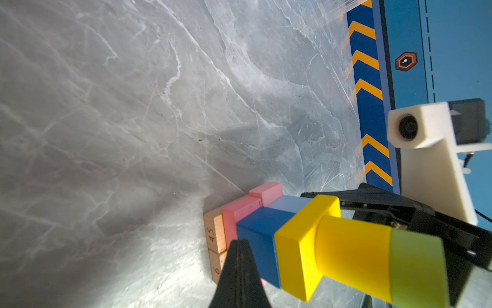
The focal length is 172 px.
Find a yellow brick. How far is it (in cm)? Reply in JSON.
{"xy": [298, 240], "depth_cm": 8.4}
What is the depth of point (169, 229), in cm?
11.5
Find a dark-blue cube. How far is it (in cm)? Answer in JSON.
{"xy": [261, 226], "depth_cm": 10.4}
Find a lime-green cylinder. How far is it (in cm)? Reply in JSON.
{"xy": [418, 266], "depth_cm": 6.7}
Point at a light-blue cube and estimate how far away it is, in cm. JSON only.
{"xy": [287, 203], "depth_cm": 13.2}
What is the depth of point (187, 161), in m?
0.126
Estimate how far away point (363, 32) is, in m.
0.520
